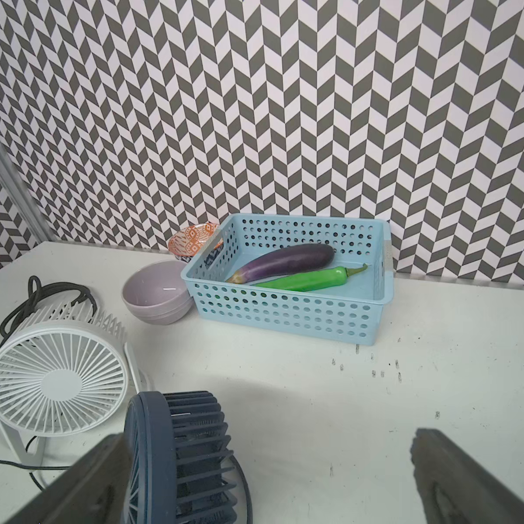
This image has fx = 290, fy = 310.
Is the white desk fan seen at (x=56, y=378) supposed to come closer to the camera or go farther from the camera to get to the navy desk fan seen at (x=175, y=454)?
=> closer
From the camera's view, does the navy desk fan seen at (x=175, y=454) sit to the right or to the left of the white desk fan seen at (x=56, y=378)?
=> right
